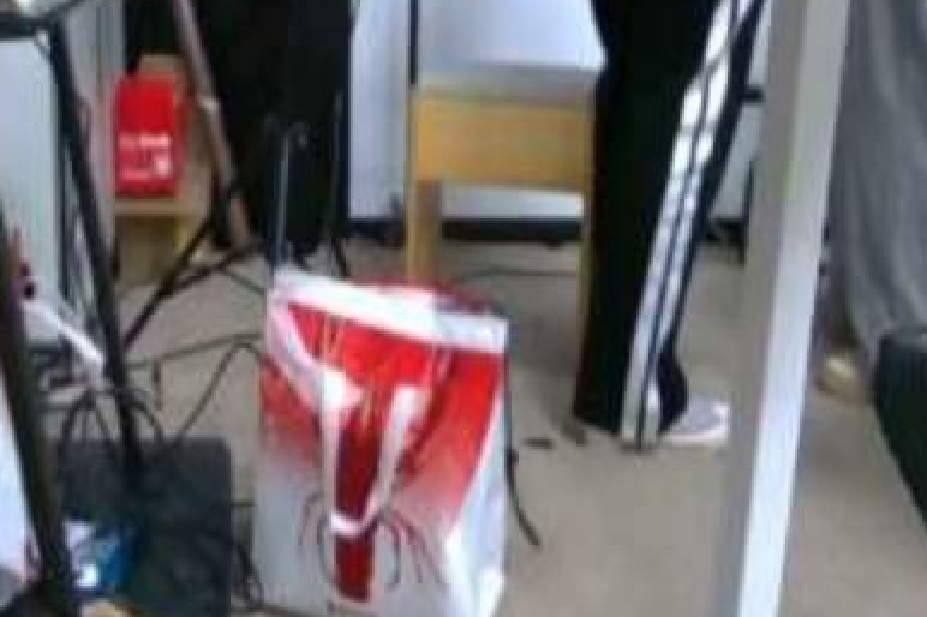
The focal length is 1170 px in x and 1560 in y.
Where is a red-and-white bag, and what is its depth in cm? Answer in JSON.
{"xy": [380, 447], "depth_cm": 132.2}
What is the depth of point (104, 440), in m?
1.624
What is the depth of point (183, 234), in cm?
259.9
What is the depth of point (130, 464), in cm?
153.9
